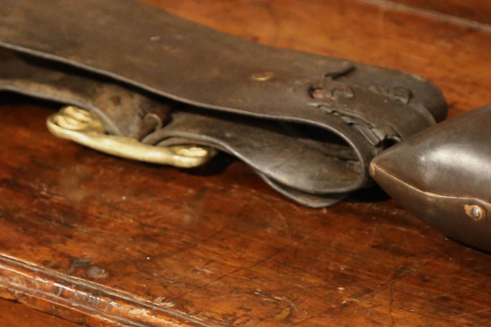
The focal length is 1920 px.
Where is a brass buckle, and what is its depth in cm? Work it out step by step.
Location: (122, 144)
Edges: (47, 120), (207, 161)
Span in the image = √((207 - 47)² + (161 - 120)²) = 165 px
True span ≈ 9.7 cm
Depth = focal length × true span / span in the image = 1920 × 9.7 / 165 = 112.9 cm
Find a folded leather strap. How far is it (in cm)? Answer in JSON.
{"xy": [139, 73], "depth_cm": 115.9}
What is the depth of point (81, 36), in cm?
119.3
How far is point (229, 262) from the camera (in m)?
1.061
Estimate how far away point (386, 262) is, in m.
1.058
